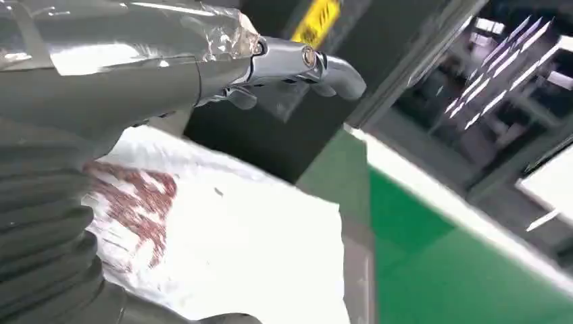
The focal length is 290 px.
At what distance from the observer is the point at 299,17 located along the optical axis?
248 millimetres

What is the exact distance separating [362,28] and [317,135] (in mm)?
109

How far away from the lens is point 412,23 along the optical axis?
0.757 ft

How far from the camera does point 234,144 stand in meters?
0.334

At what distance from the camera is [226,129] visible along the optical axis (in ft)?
1.071

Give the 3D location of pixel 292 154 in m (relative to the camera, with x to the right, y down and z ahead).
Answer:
(0.002, -0.010, 0.321)

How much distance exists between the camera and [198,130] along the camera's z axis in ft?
1.110

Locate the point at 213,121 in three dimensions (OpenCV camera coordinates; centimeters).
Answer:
(-8.8, -4.8, 32.6)

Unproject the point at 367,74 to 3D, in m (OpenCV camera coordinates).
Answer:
(0.069, -0.080, 0.259)

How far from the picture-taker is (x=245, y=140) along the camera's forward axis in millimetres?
327

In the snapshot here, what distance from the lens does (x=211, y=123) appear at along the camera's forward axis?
1.076 ft

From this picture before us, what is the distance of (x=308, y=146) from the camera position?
0.312 m

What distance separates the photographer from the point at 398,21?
0.233 metres
